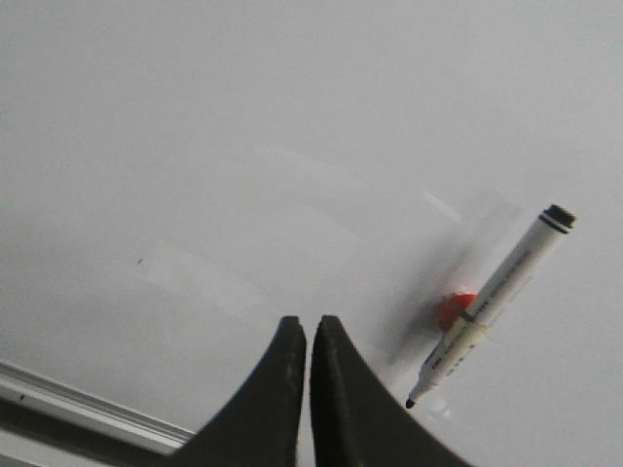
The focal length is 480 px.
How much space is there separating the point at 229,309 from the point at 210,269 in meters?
0.03

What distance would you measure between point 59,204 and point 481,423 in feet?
0.91

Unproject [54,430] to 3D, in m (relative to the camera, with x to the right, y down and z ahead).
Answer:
(-0.145, 0.122, 0.274)

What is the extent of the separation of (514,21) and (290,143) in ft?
0.37

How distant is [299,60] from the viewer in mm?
206

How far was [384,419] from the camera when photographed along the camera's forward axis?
2.86 inches

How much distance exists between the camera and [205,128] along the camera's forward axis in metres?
0.21

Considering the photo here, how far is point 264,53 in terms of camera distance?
0.665ft

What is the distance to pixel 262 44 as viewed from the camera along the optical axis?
0.661 ft

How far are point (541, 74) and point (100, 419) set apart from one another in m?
0.29

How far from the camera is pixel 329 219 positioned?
0.778ft

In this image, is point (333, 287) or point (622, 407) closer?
point (333, 287)

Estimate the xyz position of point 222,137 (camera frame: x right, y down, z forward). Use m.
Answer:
(-0.040, -0.034, 0.214)

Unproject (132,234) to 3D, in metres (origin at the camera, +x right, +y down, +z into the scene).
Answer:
(-0.084, 0.010, 0.227)

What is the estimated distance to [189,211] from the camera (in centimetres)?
22.6

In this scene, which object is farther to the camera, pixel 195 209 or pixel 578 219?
pixel 578 219

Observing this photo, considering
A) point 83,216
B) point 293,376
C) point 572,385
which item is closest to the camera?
point 293,376

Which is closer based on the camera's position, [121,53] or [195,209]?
[121,53]

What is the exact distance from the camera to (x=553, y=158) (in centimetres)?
24.1

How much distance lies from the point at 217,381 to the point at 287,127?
0.15 metres

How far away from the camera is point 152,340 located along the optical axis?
252 mm

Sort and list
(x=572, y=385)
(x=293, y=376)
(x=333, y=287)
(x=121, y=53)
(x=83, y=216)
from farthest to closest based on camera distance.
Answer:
(x=572, y=385), (x=333, y=287), (x=83, y=216), (x=121, y=53), (x=293, y=376)

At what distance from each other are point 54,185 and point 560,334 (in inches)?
11.18
